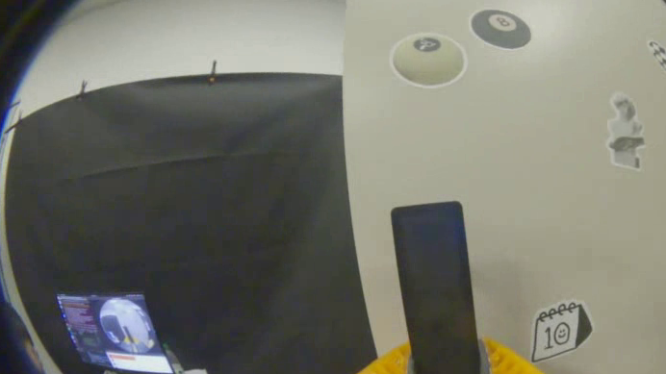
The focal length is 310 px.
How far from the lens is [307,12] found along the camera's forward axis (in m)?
1.997

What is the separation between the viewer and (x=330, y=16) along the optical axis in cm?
202.3

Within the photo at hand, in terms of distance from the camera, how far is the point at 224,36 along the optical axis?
5.962 ft

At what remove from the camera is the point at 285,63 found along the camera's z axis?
1810mm

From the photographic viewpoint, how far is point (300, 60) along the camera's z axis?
6.036 ft

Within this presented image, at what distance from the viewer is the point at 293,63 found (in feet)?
5.966

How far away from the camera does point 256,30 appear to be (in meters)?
1.872

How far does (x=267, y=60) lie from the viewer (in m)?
1.795
